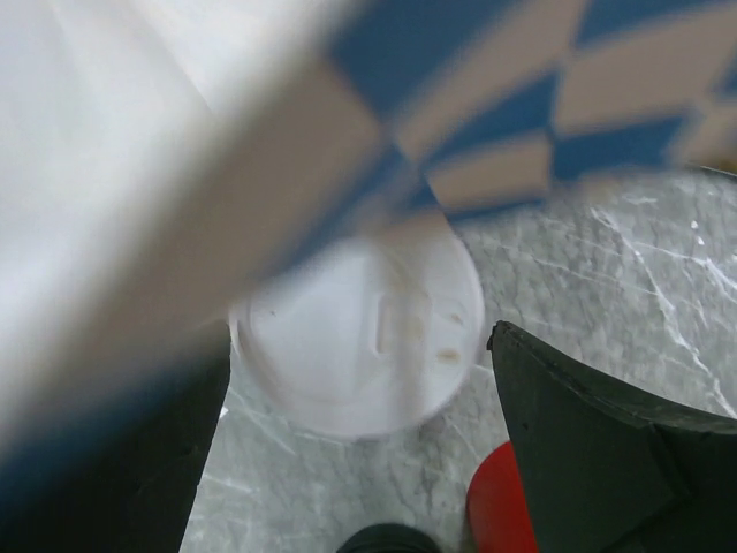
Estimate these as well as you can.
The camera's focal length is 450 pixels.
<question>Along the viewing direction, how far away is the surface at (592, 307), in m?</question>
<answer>Around 0.270 metres.</answer>
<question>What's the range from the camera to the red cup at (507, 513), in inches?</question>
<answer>Around 9.5 inches.</answer>
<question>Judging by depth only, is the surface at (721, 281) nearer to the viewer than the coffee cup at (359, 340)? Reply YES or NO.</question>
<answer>NO.</answer>
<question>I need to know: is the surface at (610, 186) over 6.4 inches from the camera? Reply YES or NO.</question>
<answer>YES.</answer>
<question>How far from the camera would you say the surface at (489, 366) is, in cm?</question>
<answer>Around 27.7 centimetres.</answer>
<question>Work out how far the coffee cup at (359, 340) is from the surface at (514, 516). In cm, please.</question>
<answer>Around 15.3 centimetres.</answer>
